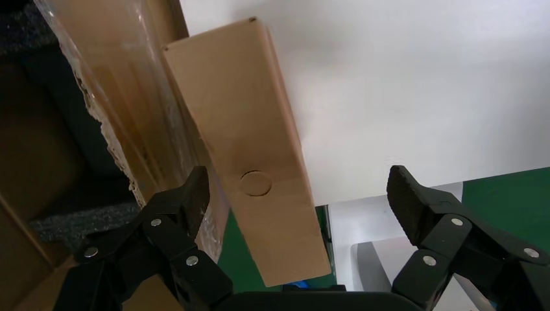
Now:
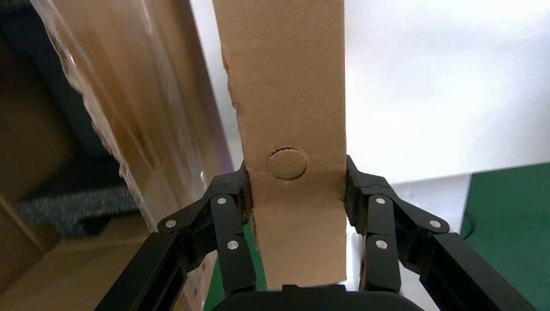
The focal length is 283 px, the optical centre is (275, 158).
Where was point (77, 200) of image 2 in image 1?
[86, 216]
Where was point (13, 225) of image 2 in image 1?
[26, 242]
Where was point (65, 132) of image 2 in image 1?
[75, 152]
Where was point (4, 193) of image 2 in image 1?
[18, 211]
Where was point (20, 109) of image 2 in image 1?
[33, 131]
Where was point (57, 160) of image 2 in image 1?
[67, 178]
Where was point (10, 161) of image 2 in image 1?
[24, 181]
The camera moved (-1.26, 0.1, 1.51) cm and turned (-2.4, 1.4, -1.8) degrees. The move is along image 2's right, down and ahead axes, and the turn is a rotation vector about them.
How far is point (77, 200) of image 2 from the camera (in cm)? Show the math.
Match in image 1: (86, 216)
Lens distortion: small
With the camera's turn undone = (86, 216) rotated by (2.4, -1.4, 1.8) degrees = (76, 199)
Parallax in x = 76 − 77 = -1 px, too small to triangulate
Depth by eye ≈ 40.3 cm
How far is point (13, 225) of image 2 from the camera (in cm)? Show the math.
Match in image 1: (26, 242)
Lens distortion: small
With the camera's turn undone = (26, 242) rotated by (2.4, -1.4, 1.8) degrees = (14, 223)
Parallax in y = 223 − 225 = -2 px, too small to triangulate
Depth by eye ≈ 39.8 cm
